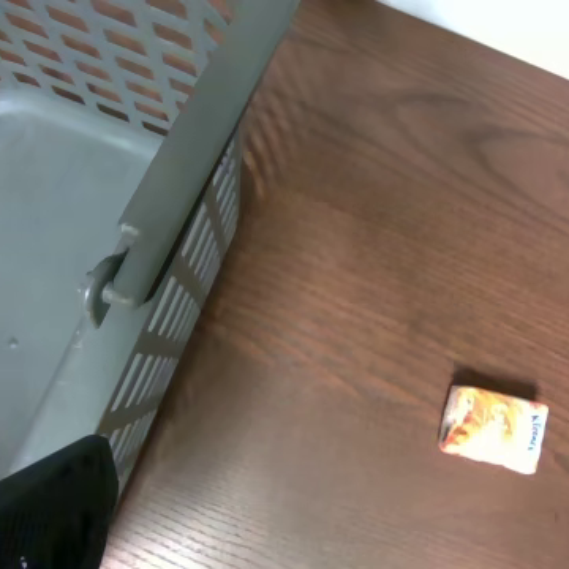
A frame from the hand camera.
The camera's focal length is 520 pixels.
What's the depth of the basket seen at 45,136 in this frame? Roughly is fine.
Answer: 41 cm.
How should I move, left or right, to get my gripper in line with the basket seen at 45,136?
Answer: Left.
